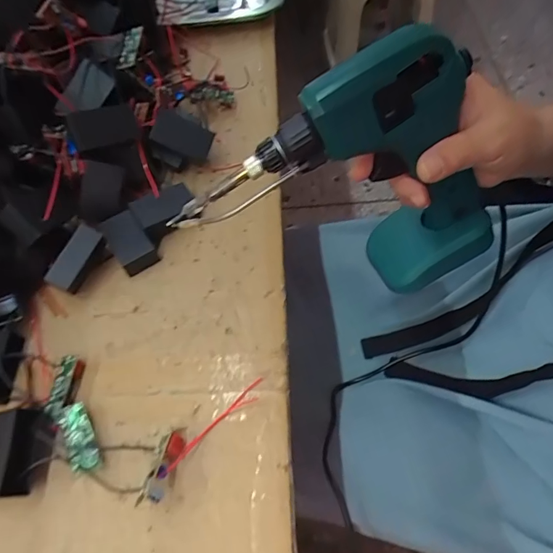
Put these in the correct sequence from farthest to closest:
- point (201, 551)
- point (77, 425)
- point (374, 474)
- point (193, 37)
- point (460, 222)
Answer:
1. point (193, 37)
2. point (374, 474)
3. point (460, 222)
4. point (77, 425)
5. point (201, 551)

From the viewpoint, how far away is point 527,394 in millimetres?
361

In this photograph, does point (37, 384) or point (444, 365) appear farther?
point (444, 365)

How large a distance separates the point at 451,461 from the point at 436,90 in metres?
0.338

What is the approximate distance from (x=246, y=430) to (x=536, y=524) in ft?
0.937

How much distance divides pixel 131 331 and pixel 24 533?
0.131 metres

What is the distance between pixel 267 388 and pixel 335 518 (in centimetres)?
23.1

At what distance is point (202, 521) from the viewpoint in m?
0.241

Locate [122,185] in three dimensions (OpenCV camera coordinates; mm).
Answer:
(-128, -76, 349)

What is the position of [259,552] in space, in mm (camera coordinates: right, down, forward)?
(-9, 151, 231)

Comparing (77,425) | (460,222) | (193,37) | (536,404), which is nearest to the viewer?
(77,425)

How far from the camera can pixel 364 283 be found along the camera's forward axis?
0.516 meters

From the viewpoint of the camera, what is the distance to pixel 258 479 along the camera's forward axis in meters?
0.250

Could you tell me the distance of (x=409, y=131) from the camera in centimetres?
25.3

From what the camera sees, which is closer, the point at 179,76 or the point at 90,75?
the point at 90,75

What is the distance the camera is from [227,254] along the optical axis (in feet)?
1.086

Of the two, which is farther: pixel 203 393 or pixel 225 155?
pixel 225 155

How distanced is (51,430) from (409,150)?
0.928 ft

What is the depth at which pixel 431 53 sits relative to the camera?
0.732ft

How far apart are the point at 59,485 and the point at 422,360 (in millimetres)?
378

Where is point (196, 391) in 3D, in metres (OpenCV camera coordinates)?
(-0.053, 0.076, 0.280)

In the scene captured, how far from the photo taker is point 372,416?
47.0cm

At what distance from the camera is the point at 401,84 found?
9.04 inches
